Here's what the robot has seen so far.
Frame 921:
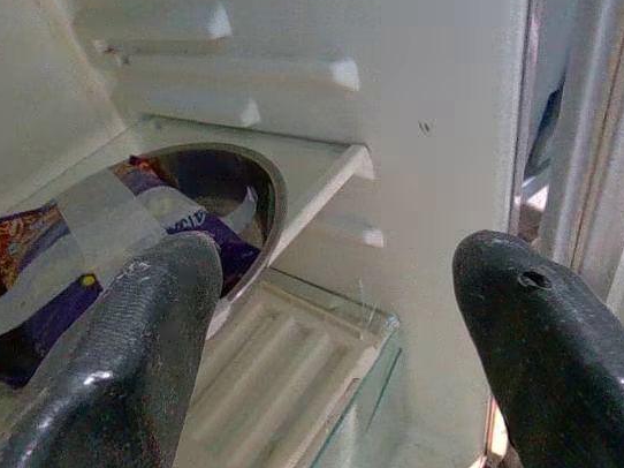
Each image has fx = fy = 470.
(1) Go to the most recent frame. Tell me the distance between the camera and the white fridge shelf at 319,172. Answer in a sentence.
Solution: That's 28.5 cm.
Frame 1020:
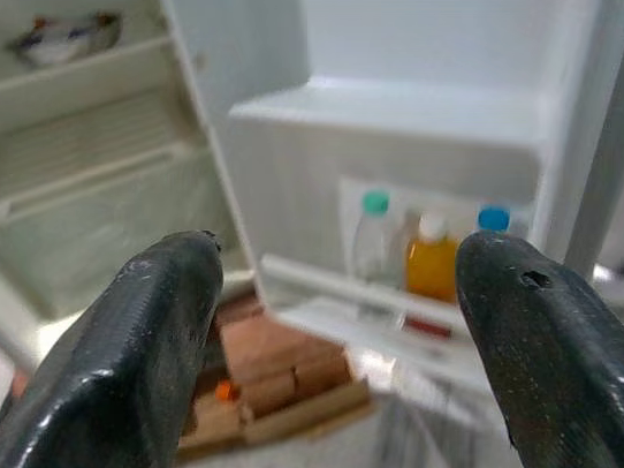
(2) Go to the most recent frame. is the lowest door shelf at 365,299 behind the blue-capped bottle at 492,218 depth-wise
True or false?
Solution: true
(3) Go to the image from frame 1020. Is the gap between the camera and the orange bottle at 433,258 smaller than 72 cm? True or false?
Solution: true
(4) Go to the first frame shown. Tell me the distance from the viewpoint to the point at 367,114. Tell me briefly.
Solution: Roughly 26.9 cm.
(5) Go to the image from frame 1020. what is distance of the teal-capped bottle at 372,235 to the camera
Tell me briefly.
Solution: Close to 58.8 cm.
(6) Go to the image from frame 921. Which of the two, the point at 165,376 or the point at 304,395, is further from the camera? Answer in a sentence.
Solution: The point at 304,395 is the farther one.
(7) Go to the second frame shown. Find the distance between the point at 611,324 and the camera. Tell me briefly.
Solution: Looks like 6.3 cm.
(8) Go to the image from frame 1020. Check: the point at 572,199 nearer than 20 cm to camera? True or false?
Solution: false
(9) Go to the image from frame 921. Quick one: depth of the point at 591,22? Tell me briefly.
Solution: About 18.0 cm.
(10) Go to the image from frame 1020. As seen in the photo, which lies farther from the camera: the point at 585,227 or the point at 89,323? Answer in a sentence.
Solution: The point at 585,227 lies farther out.
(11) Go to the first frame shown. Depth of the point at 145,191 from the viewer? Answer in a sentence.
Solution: Its depth is about 24.0 cm.
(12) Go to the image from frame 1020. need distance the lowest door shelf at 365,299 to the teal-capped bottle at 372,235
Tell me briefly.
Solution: Around 8.0 cm.
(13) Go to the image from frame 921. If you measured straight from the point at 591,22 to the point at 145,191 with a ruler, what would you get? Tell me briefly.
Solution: 21.5 cm
